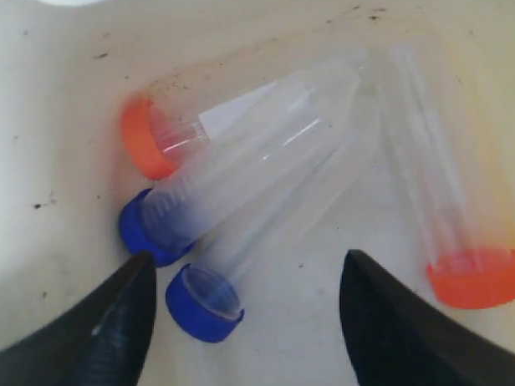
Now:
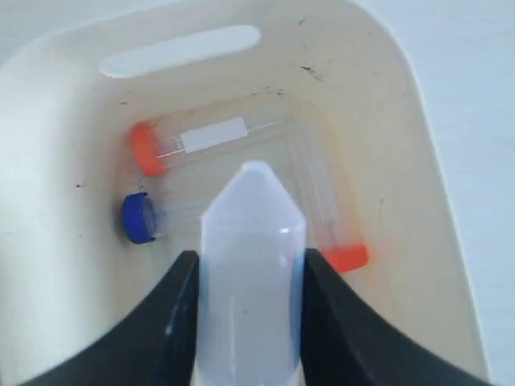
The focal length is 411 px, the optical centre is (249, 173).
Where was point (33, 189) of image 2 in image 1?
out of view
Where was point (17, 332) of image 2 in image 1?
out of view
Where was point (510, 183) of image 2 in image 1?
out of view
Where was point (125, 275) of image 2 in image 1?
hidden
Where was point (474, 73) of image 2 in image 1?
out of view
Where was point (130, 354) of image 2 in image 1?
on the gripper
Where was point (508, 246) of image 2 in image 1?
out of view
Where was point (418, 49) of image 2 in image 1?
out of view
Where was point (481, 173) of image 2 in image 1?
out of view
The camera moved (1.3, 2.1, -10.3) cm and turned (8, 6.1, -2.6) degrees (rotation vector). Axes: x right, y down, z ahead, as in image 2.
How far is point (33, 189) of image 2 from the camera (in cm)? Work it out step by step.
Match in image 1: out of view, so can't triangulate
Depth by eye ≈ 19.6 cm
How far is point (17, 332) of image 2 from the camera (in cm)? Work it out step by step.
Match in image 1: out of view, so can't triangulate
Depth by eye ≈ 17.2 cm
